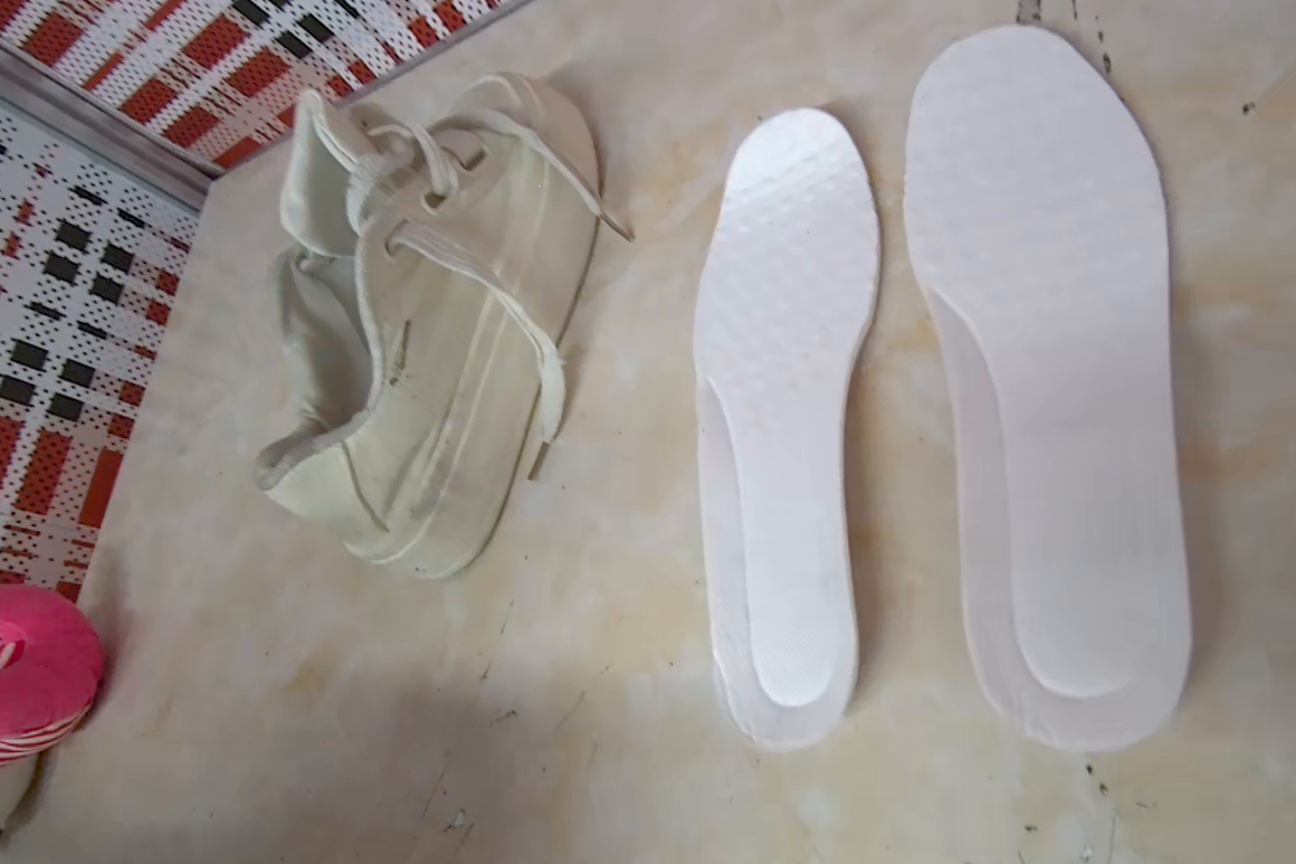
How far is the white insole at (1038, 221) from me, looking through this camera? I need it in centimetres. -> 25.8 centimetres
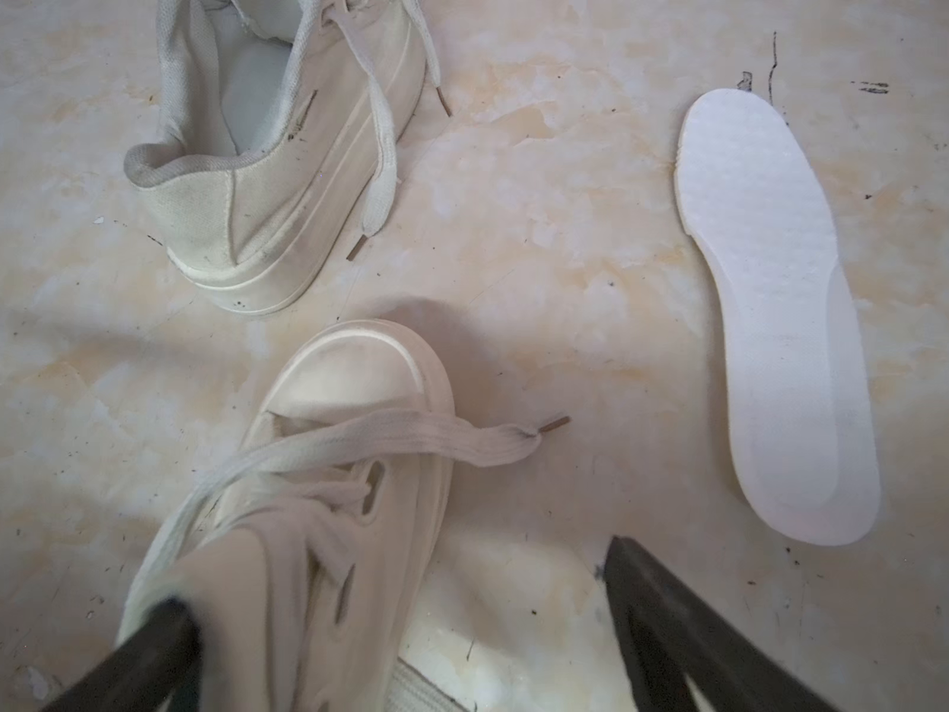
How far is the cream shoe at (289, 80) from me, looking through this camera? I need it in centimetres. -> 17.7 centimetres
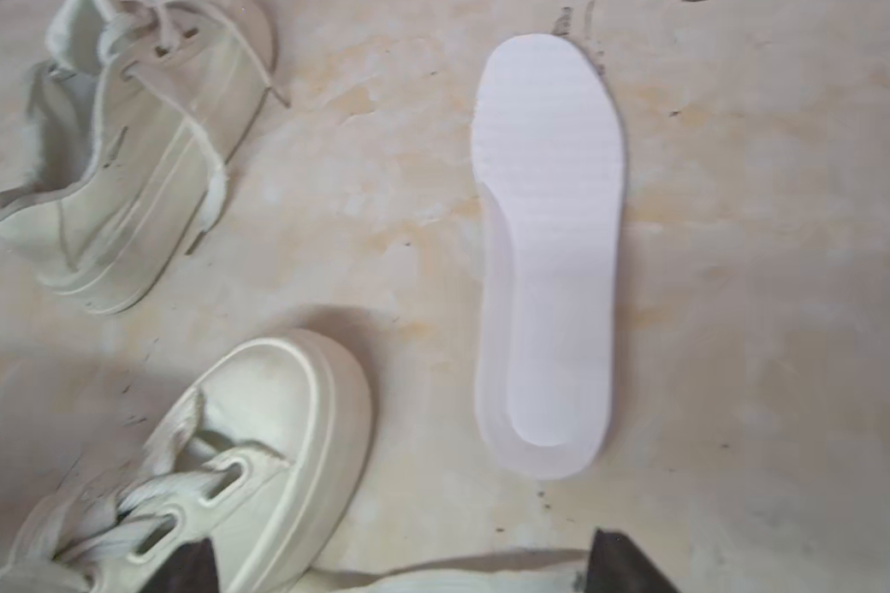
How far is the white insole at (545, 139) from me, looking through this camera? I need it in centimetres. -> 32.4 centimetres
